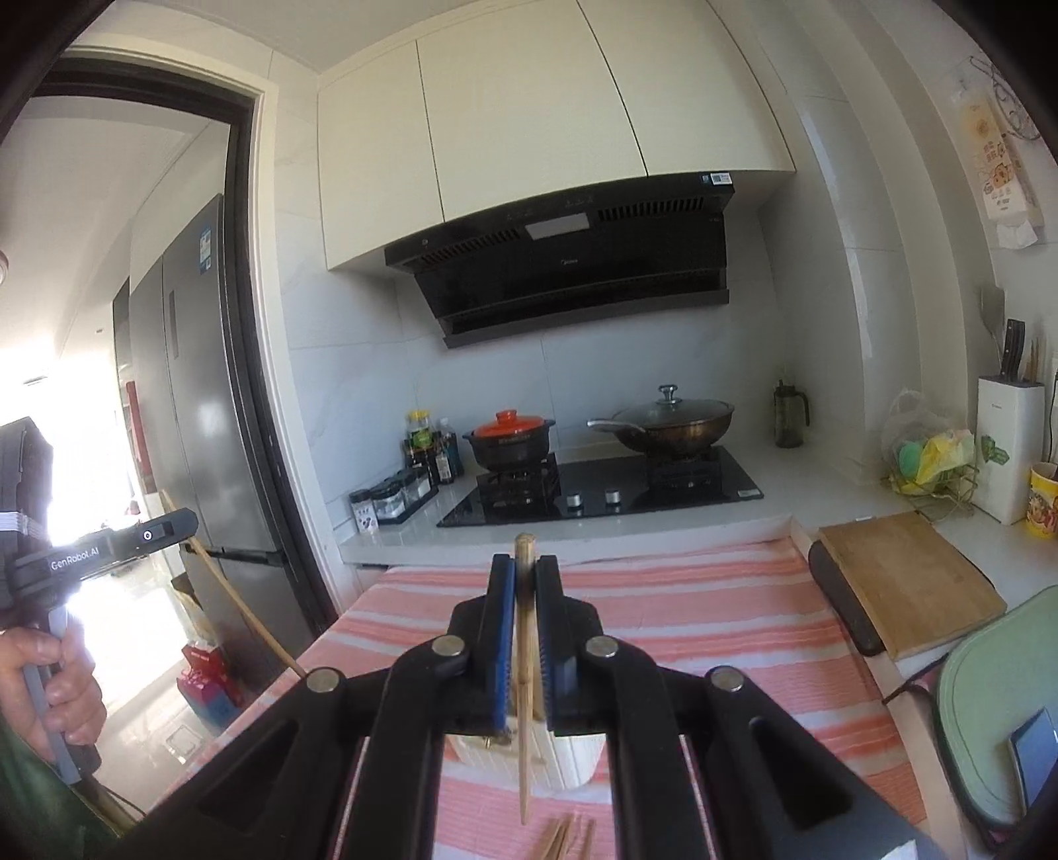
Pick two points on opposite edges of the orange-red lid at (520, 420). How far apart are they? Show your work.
True span ≈ 17.1 cm
Opposite edges: (480, 426), (543, 418)
Span in the image = √((543 − 480)² + (426 − 418)²) = 64 px
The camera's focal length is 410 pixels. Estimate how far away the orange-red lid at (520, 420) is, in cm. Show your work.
Distance from the camera = focal length × true span ÷ span in the image = 410 × 17.1 ÷ 64 = 109.5 cm
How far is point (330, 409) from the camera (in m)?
0.98
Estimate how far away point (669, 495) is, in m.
0.87
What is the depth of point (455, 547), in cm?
83.9
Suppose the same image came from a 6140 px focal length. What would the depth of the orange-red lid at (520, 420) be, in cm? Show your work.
Distance from the camera = focal length × true span ÷ span in the image = 6140 × 17.1 ÷ 64 = 1640.5 cm
